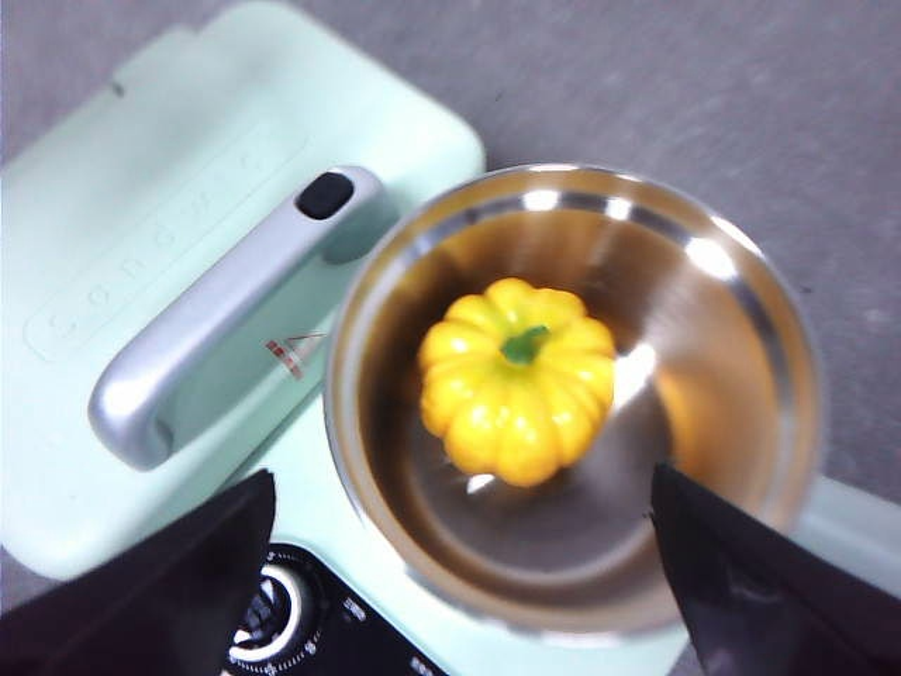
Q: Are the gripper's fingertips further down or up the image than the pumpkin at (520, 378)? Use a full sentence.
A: In the image, the gripper's fingertips appear further down.
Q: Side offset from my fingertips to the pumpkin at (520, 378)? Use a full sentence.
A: The lateral move that lines the hand up with the pumpkin at (520, 378) is 21 mm to the right.
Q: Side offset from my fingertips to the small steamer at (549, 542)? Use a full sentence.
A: The lateral move that lines the hand up with the small steamer at (549, 542) is 34 mm to the right.
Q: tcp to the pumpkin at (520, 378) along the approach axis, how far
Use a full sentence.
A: The fingertips would draw level with the pumpkin at (520, 378) after a forward move of 109 mm.
